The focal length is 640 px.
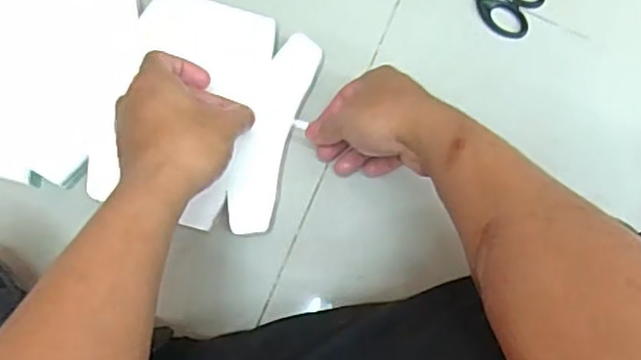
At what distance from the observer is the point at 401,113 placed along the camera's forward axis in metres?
0.410

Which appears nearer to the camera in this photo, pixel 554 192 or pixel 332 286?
pixel 554 192

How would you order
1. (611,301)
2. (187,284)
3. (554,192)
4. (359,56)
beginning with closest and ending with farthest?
(611,301)
(554,192)
(187,284)
(359,56)

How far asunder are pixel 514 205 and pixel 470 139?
0.192 ft

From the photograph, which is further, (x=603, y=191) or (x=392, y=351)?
(x=603, y=191)

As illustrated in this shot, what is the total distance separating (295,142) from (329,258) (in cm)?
9.8

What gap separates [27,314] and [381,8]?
1.236 ft

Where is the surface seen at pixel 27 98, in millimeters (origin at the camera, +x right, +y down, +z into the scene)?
(-224, -62, 538)

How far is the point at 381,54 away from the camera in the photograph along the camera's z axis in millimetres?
554

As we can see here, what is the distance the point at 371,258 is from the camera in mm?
515

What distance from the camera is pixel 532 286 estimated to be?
277 millimetres

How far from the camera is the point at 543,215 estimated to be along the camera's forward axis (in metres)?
0.302

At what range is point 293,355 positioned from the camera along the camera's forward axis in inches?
16.07

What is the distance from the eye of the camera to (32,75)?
540mm

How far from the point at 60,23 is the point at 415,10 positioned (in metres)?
0.286

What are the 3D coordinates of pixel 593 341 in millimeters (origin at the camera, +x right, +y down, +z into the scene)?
(112, 66, 248)

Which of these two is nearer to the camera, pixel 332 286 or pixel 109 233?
pixel 109 233

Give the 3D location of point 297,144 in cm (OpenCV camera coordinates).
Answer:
(-1.7, -2.8, 53.3)

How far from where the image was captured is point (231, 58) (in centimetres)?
53.9

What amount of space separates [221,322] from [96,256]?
0.179m

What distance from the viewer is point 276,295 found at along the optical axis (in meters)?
0.514

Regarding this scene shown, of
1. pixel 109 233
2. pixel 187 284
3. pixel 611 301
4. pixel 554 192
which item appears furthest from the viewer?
pixel 187 284

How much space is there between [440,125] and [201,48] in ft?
0.793
